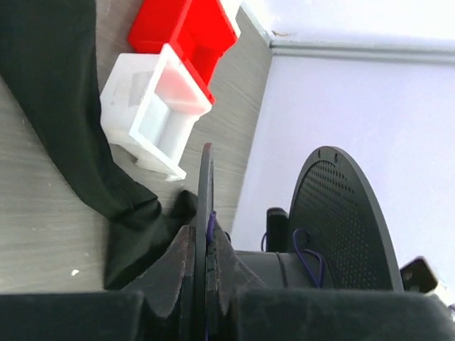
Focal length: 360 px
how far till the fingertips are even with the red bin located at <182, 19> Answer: 13.6 inches
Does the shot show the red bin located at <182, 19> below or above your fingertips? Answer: Above
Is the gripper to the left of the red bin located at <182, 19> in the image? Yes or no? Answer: No
